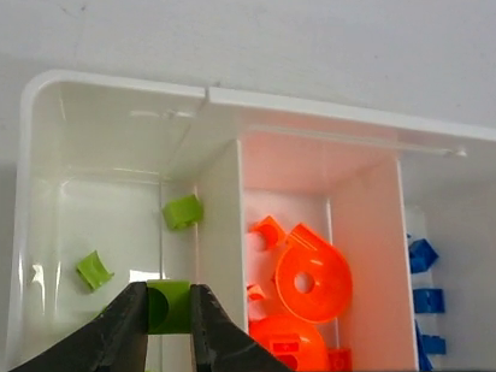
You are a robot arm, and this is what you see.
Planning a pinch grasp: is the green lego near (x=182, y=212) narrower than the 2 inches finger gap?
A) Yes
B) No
A
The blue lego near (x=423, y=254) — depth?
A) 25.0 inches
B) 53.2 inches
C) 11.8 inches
C
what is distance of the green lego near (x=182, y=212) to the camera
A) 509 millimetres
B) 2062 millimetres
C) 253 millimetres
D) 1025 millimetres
C
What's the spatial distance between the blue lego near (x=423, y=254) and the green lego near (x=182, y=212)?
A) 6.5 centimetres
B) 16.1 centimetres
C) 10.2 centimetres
B
